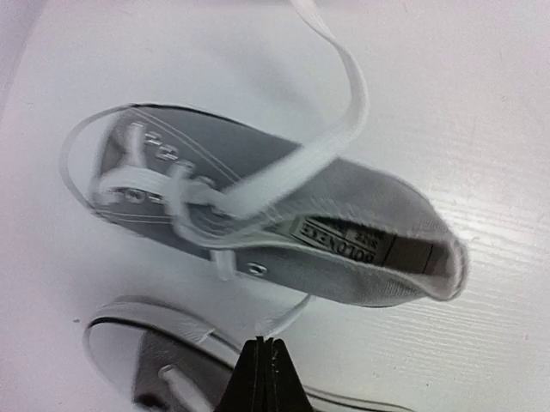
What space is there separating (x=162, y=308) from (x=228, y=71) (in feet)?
0.55

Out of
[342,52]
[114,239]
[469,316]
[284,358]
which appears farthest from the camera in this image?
[114,239]

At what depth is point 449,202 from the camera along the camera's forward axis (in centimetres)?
14.7

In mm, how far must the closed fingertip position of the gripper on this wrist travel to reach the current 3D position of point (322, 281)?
56

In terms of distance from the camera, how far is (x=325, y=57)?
0.562 feet

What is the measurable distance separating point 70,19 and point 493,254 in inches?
18.52

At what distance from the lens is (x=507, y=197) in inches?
5.38

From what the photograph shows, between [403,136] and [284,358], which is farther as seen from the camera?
[403,136]

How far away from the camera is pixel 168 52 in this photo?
20.5 centimetres

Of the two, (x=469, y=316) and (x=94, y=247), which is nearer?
(x=469, y=316)

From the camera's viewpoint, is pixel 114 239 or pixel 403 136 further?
pixel 114 239

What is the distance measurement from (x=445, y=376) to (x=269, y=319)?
0.400 ft

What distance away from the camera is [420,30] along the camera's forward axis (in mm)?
155

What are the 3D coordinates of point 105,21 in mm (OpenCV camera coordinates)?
(-169, -188, 233)

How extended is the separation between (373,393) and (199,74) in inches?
9.75

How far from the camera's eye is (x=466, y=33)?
0.480 feet

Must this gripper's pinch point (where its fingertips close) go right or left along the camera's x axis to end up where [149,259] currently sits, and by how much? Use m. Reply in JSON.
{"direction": "left", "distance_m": 0.085}

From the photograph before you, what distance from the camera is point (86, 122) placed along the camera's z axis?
225 mm

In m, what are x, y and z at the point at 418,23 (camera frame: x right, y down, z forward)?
(0.103, -0.121, 0.156)

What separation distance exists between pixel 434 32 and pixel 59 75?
0.36 meters

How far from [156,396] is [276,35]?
24.2cm

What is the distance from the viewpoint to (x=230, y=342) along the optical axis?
0.17 metres

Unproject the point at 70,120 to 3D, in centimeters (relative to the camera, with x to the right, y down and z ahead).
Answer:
(-19.0, -7.7, 23.2)

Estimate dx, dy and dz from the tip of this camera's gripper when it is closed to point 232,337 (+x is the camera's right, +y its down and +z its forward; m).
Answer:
(-0.023, 0.037, 0.082)

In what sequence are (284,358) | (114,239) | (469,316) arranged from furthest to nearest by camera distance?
(114,239) → (469,316) → (284,358)

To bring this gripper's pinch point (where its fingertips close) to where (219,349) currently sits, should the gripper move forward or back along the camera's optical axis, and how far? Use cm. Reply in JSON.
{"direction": "forward", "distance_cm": 6.2}

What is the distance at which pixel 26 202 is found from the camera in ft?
0.81
